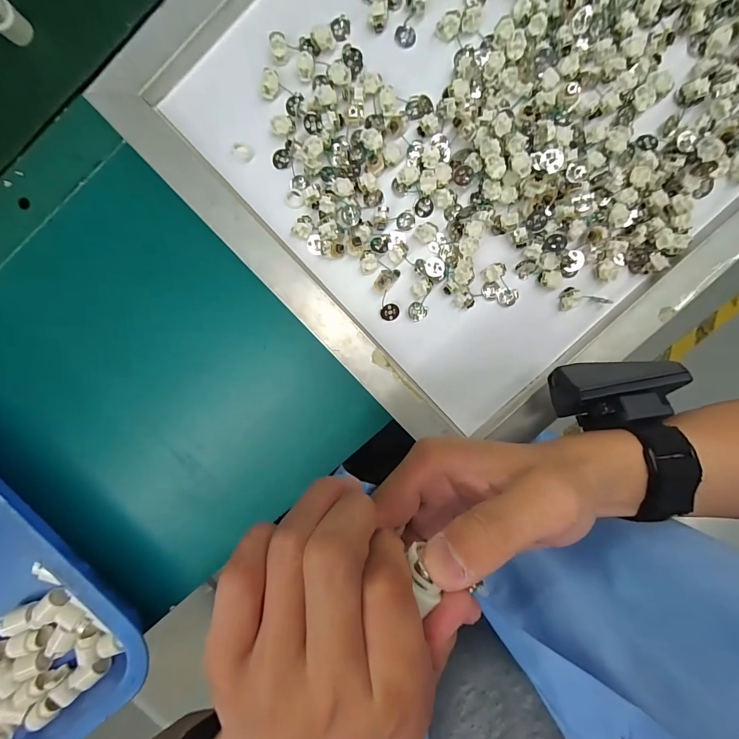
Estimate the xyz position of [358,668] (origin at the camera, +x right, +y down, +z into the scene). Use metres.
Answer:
(-0.004, 0.098, 0.119)

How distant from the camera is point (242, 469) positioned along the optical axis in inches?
19.12

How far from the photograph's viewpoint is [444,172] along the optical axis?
10.83 inches

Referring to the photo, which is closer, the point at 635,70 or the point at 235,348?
the point at 635,70

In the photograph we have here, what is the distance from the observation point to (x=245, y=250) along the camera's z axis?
27.4cm

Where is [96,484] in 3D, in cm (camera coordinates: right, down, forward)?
(-26.5, 11.2, 35.4)

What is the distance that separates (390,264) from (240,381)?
28.2cm

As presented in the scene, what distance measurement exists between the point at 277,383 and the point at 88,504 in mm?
241

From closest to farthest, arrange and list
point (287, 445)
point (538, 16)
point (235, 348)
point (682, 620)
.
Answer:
point (682, 620) → point (538, 16) → point (235, 348) → point (287, 445)

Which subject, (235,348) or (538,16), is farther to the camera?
(235,348)

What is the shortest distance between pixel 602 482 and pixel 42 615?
442mm

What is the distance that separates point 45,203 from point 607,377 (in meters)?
0.451

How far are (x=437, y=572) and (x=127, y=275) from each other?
0.382 m

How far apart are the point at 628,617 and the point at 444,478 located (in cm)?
12.8

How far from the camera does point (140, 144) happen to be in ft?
0.869

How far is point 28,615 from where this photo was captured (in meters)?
0.312

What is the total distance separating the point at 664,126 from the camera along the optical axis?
279mm

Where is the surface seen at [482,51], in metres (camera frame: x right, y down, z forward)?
(0.085, -0.238, 0.273)

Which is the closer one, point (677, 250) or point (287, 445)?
point (677, 250)

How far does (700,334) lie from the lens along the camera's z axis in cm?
101.9

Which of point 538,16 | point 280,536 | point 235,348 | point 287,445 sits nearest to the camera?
point 280,536

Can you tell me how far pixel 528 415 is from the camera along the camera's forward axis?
0.953 feet

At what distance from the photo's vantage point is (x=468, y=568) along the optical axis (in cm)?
13.1
